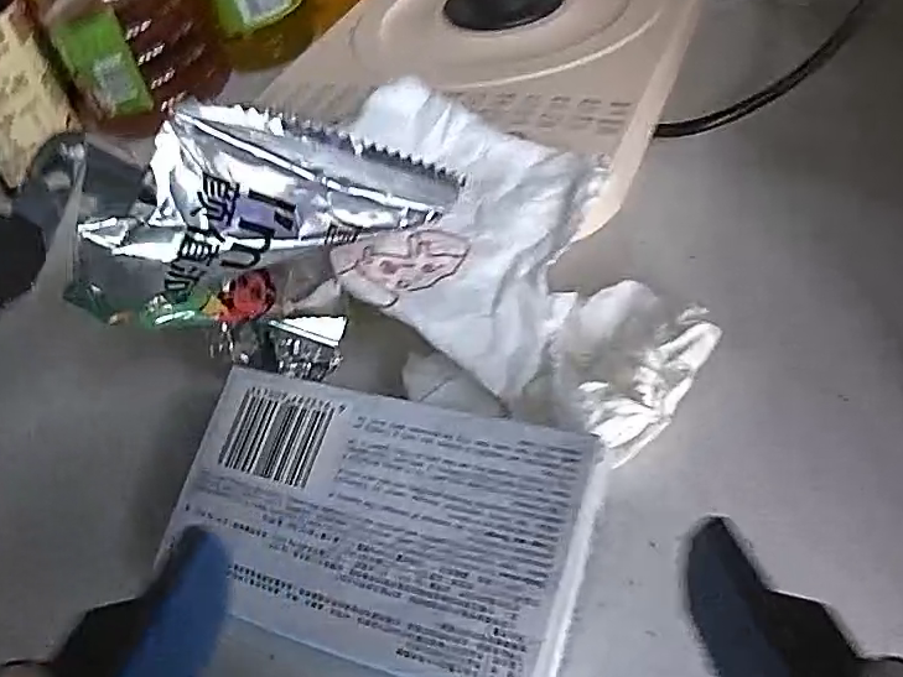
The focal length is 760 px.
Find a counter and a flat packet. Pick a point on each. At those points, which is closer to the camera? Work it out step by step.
Counter: pixel (887, 371), depth ≈ 19.5 cm
Flat packet: pixel (404, 532), depth ≈ 16.8 cm
Compare the depths: 16.8 < 19.5
Closer to the camera: flat packet
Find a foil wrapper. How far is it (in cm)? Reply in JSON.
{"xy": [255, 198], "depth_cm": 16.5}
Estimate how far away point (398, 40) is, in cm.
32.8
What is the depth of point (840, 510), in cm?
17.3
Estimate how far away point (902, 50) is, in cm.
29.4
